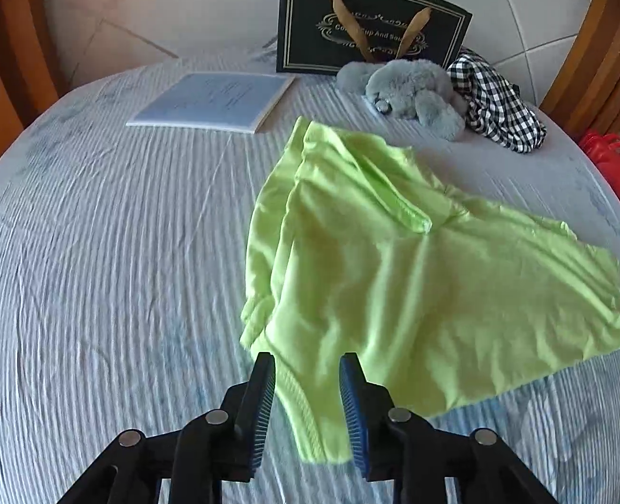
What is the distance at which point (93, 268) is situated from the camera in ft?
0.676

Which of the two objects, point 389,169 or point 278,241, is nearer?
point 278,241

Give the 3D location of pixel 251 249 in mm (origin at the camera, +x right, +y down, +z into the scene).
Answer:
(-44, -2, 220)

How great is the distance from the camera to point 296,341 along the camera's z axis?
0.171 m

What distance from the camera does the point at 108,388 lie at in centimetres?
15.7

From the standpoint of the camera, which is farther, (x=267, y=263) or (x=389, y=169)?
(x=389, y=169)

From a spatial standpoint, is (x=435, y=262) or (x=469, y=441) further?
(x=435, y=262)

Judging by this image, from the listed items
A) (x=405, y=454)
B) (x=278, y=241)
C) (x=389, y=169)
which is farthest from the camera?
(x=389, y=169)

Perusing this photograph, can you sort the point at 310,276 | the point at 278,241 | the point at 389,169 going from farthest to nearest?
the point at 389,169 → the point at 278,241 → the point at 310,276

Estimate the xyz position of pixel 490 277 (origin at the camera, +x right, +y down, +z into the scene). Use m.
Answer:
(0.166, 0.019, 0.233)

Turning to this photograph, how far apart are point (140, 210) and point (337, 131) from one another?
0.208m

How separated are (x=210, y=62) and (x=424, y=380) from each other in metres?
0.571

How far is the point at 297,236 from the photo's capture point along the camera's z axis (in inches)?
8.53

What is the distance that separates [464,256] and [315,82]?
334mm

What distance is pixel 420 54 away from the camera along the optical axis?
367 millimetres

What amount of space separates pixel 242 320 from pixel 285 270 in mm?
47

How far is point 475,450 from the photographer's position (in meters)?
0.054

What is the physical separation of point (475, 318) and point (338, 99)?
326 millimetres

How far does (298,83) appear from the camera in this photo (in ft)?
1.281

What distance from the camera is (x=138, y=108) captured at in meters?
0.344

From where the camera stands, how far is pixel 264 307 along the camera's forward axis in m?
0.194

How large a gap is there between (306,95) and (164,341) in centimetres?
35.2

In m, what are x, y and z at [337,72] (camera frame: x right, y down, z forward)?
(0.044, -0.292, 0.410)
